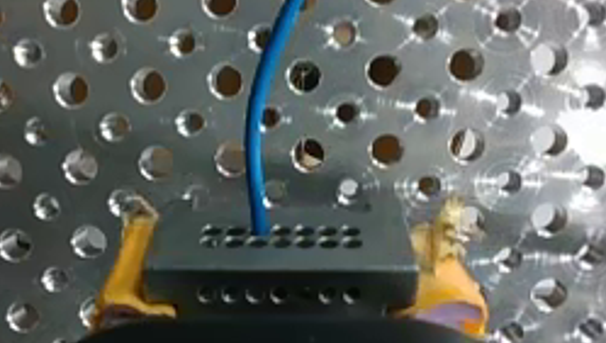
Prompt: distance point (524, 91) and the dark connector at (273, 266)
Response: About 0.100 m.

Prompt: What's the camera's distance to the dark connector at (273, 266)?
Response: About 0.113 m.

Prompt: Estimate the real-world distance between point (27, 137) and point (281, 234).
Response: About 0.099 m.

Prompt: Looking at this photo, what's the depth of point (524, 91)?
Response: About 0.186 m.

